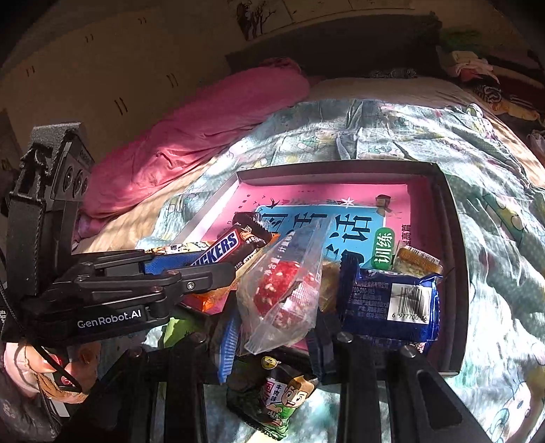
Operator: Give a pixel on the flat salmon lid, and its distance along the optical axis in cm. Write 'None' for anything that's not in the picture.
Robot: None
